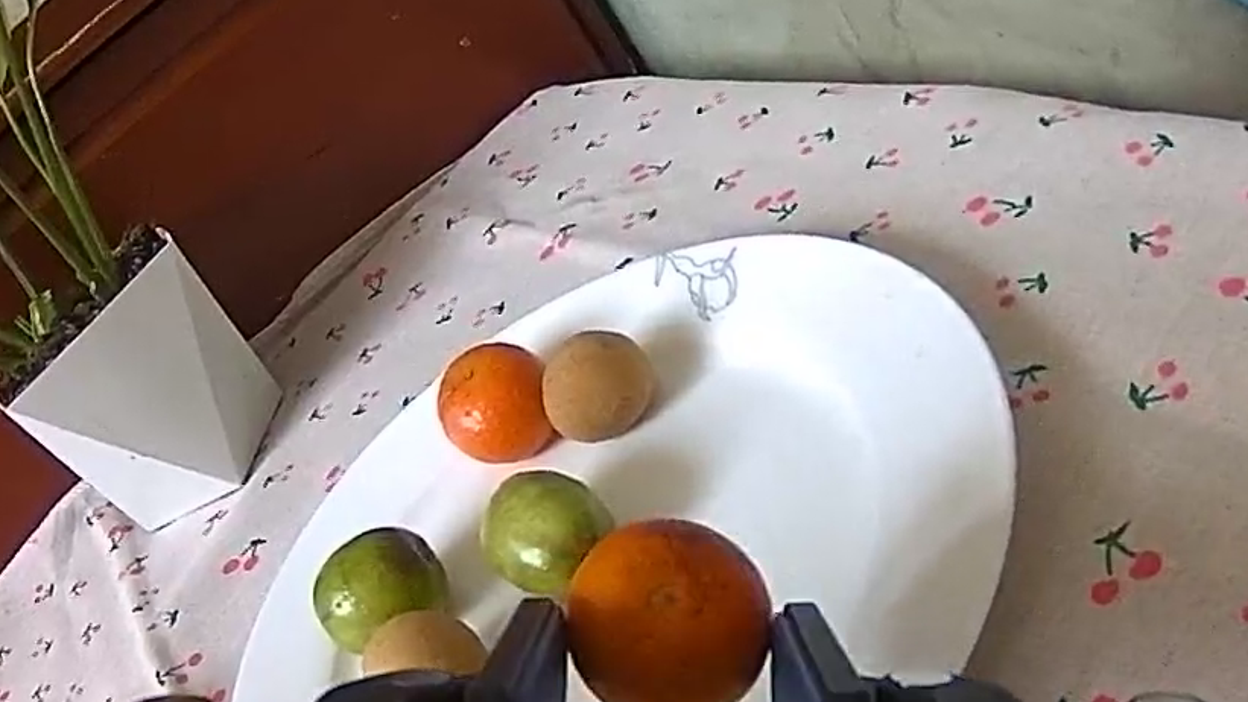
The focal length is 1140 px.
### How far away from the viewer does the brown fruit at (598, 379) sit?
Looking through the camera, the brown fruit at (598, 379) is about 10.8 inches away.

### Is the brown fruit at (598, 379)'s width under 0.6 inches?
Nope.

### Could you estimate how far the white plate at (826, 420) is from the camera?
The camera sees the white plate at (826, 420) at a depth of 9.9 inches.

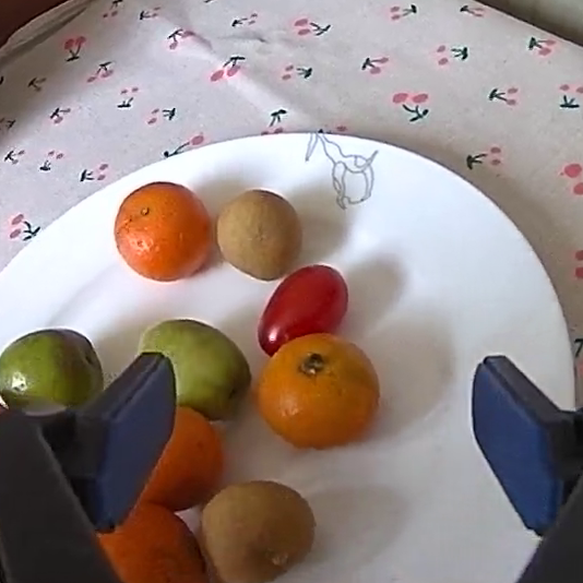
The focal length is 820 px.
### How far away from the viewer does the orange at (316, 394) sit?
Looking through the camera, the orange at (316, 394) is about 7.8 inches away.

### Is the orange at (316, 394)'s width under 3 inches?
Yep.

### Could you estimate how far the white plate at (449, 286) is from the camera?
The camera sees the white plate at (449, 286) at a depth of 9.1 inches.

